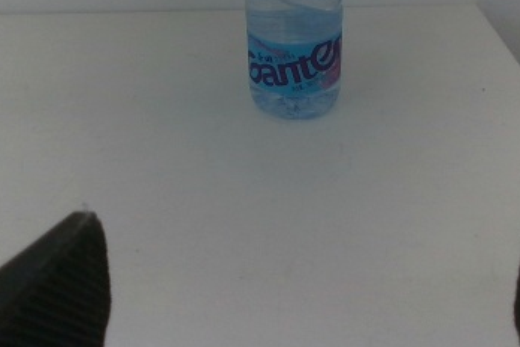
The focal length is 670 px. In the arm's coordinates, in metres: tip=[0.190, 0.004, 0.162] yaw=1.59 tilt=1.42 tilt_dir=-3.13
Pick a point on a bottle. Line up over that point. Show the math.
Bottle: at (293, 0)
Spot straight below the gripper: below the image
Gap right in the image ~ 0.004 m
Gap up in the image ~ 0.304 m
Image right, in the arm's axes = (cos(yaw), sin(yaw)) = (cos(1.59), sin(1.59)) = (-0.019, 1.000)
Image up, in the arm's axes = (-sin(yaw), cos(yaw)) = (-1.000, -0.019)
Move = gap right * image right + gap up * image up = 0.004 * (-0.019, 1.000) + 0.304 * (-1.000, -0.019) = (-0.304, -0.002) m
Goal = tip + move = (0.190, 0.004) + (-0.304, -0.002) = (-0.114, 0.002) m
Distance to move = sqrt((-0.304)**2 + (-0.002)**2) = 0.304 m
Lined up to begin with (within 0.02 m)? 0.304 >= 0.02, so no
